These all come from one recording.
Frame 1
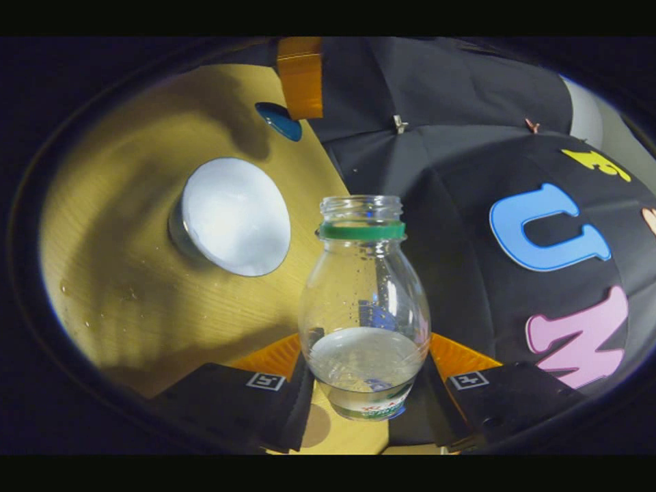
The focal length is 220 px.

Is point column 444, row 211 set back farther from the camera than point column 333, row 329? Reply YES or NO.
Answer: YES
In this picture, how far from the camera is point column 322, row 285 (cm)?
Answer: 9.6
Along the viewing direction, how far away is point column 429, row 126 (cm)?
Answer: 44.3
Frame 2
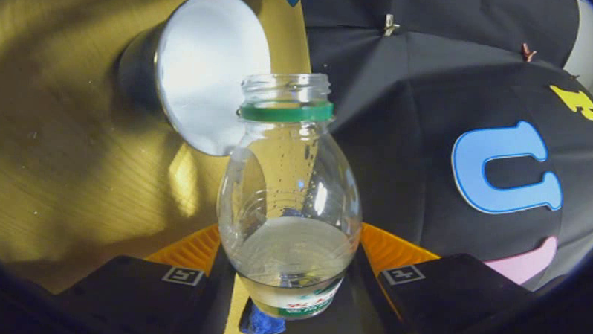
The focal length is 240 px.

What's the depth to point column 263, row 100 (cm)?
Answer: 8.2
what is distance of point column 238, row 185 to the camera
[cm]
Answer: 9.2
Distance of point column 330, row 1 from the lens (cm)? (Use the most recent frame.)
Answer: 54.1
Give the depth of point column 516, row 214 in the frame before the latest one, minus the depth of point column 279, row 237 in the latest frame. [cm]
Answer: 24.8
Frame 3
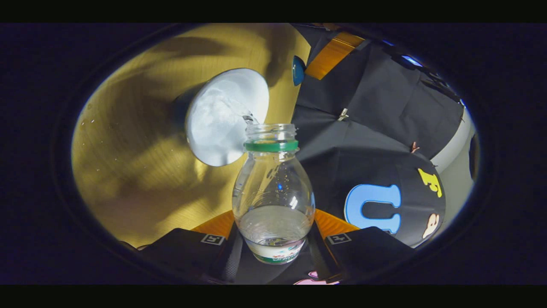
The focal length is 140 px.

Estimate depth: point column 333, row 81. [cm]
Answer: 60.7
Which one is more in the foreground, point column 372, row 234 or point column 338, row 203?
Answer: point column 372, row 234
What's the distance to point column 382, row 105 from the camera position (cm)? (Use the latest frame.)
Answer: 45.0
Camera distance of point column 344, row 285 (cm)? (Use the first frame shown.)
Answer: 9.1
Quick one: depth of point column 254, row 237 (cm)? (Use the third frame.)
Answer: 9.1
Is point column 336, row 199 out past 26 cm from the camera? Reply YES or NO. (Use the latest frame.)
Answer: YES
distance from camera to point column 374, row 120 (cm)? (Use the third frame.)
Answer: 45.4
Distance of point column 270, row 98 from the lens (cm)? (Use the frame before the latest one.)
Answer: 8.1
